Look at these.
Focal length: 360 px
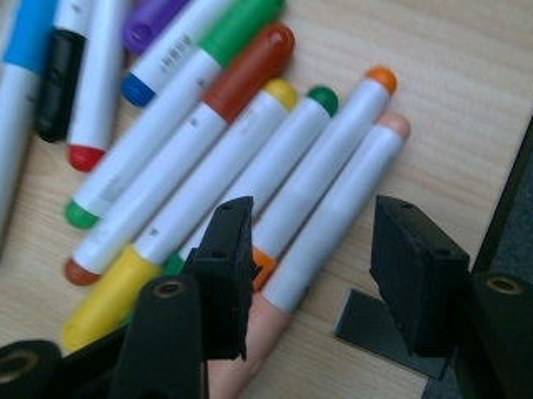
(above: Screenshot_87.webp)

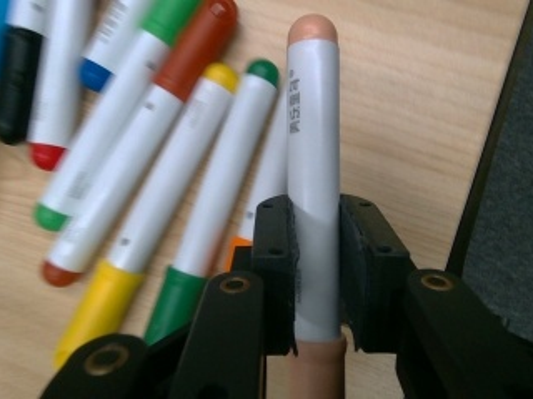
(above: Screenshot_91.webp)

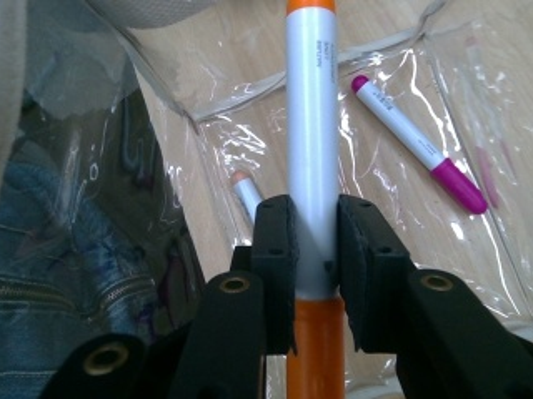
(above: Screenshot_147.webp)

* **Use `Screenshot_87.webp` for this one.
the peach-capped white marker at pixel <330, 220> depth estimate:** 14 centimeters
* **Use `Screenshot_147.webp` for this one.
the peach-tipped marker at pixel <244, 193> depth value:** 27 centimeters
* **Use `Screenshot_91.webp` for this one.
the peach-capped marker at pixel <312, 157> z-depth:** 9 centimeters
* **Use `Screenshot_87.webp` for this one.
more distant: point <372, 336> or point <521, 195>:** Point <521, 195>
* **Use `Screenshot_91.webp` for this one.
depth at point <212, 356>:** 5 centimeters
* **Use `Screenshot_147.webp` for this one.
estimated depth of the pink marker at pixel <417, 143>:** 26 centimeters
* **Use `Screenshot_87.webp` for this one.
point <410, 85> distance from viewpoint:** 16 centimeters
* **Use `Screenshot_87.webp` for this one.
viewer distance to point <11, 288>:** 16 centimeters
